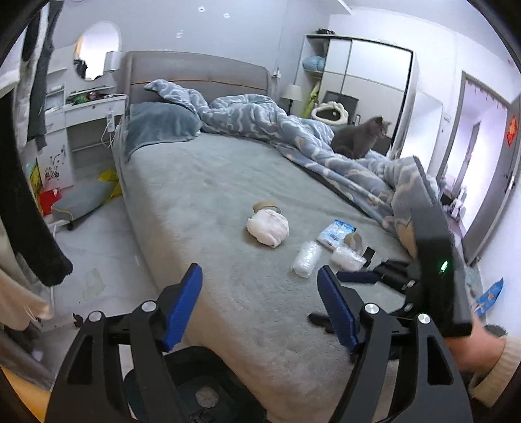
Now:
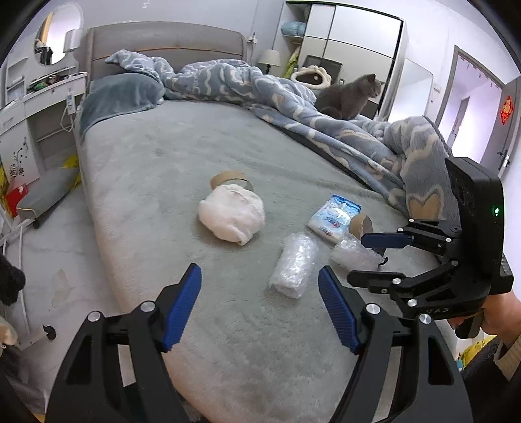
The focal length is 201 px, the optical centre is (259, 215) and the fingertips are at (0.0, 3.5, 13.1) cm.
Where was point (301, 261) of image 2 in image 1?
[310, 256]
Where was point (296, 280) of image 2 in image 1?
[307, 267]
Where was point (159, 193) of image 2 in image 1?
[216, 212]
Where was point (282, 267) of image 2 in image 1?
[298, 260]
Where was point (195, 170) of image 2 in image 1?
[239, 198]
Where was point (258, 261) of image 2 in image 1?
[284, 257]
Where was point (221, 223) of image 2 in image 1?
[263, 232]
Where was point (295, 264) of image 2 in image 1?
[306, 258]
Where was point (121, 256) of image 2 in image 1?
[190, 250]
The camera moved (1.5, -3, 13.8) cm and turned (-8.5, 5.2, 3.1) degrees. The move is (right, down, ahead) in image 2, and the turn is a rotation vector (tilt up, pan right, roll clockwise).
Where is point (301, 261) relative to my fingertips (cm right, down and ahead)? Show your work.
Match in image 1: (310, 256)
Lens distortion: small
Without the rotation = (310, 256) rotated by (8.5, -5.2, -3.1) degrees = (291, 223)
Parallax in y = 223 - 261 = -38 px
Pixels from centre = 223 - 215 = 8 px
Depth = (focal length × move down - pixels from centre × move ahead) / parallax = (201 × (-3) - 8 × 13.8) / (-38) = (-603 - 110.4) / (-38) = -713.4 / (-38) = 18.8 cm
Right of the camera ≈ 4.1 cm
Down from the camera ≈ 4.4 cm
Offset = (right, down, depth) - fingertips = (4.1, 4.4, 18.8) - (0.0, 3.5, 13.1) = (4.1, 0.9, 5.7) cm
Between the fingers? no
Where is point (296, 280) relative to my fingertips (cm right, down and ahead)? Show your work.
Match in image 1: (307, 267)
Lens distortion: small
Without the rotation = (307, 267) rotated by (8.5, -5.2, -3.1) degrees = (289, 233)
Parallax in y = 233 - 280 = -47 px
Pixels from centre = 233 - 215 = 18 px
Depth = (focal length × move down - pixels from centre × move ahead) / parallax = (201 × (-3) - 18 × 13.8) / (-47) = (-603 - 248.4) / (-47) = -851.4 / (-47) = 18.1 cm
Right of the camera ≈ 3.5 cm
Down from the camera ≈ 6.2 cm
Offset = (right, down, depth) - fingertips = (3.5, 6.2, 18.1) - (0.0, 3.5, 13.1) = (3.5, 2.7, 5.0) cm
Between the fingers? no
